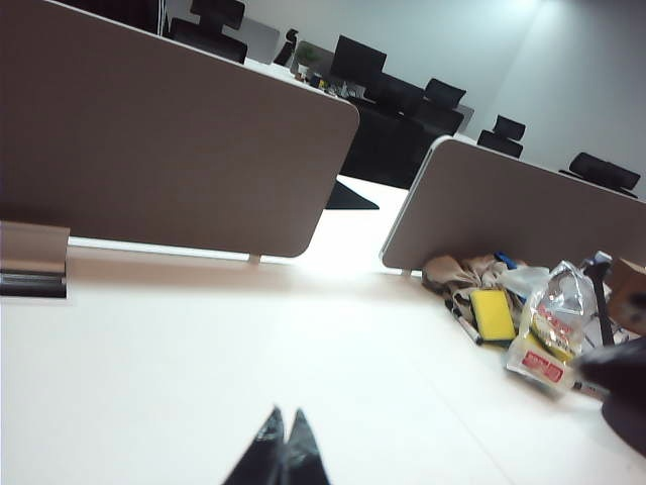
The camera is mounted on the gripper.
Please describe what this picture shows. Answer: The picture shows a pale tabletop in an office, with a pile of assorted items on the right, low partitions along the edge, and chairs and monitors in the background.
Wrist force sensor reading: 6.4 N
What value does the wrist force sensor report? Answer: 6.4 N
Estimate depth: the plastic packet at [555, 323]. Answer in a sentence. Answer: It's 35.7 inches away.
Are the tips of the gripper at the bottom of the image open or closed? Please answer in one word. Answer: Closed
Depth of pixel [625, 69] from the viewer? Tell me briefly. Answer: Depth: 167.0 inches.
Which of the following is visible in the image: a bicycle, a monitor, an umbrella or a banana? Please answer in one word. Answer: Monitor
